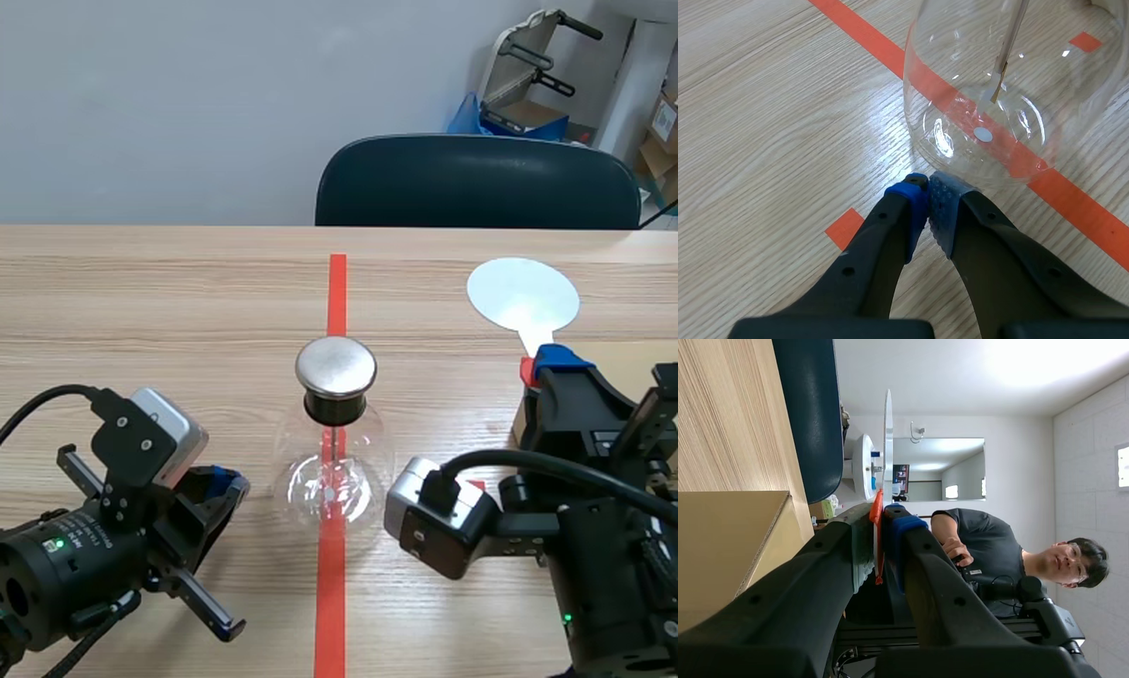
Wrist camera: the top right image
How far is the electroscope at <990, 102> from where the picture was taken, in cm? About 18 centimetres.
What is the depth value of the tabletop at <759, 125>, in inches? About 7 inches.
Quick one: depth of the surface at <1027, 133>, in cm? About 17 centimetres.
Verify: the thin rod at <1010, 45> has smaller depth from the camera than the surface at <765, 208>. Yes.
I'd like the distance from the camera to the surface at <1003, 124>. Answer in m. About 0.18 metres.
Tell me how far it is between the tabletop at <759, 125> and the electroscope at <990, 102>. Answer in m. About 0.15 metres.
